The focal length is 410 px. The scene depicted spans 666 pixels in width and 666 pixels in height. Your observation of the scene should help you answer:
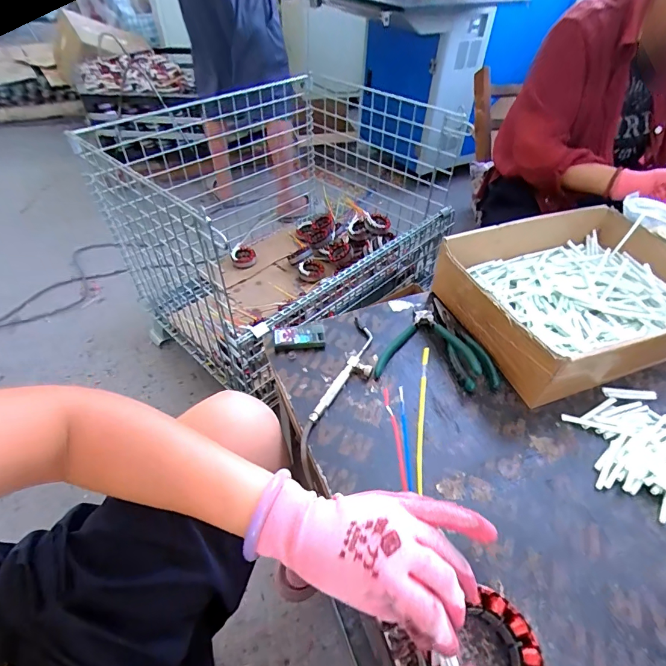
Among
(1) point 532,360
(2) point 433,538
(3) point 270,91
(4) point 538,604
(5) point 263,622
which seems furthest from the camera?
(3) point 270,91

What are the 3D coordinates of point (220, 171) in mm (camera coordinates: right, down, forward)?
(-389, -560, 1406)

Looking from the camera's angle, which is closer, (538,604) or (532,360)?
(538,604)

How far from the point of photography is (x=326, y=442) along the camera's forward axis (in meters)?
0.443

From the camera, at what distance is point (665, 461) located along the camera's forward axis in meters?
0.427

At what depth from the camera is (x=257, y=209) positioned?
5.142 feet

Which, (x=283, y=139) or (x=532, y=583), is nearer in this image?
(x=532, y=583)

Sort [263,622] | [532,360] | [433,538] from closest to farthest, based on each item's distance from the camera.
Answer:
[433,538]
[532,360]
[263,622]

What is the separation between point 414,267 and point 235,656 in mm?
1035

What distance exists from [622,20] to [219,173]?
1.146 meters

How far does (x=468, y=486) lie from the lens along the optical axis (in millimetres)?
414

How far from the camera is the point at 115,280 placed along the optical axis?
1631 mm

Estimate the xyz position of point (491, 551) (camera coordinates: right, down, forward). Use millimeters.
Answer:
(146, 201, 374)

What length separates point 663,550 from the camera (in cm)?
37.7

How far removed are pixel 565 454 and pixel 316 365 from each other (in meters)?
0.300

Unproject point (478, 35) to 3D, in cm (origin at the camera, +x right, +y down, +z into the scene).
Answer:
(57.0, -116.7, 159.0)

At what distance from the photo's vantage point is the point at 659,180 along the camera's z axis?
2.464 ft

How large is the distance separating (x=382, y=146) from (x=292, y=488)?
3.872 feet

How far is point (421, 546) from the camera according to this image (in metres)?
0.275

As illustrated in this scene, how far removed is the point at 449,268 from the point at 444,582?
40.8 centimetres

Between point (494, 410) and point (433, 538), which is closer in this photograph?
point (433, 538)

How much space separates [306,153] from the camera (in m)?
1.529

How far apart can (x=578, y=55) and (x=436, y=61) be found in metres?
0.986
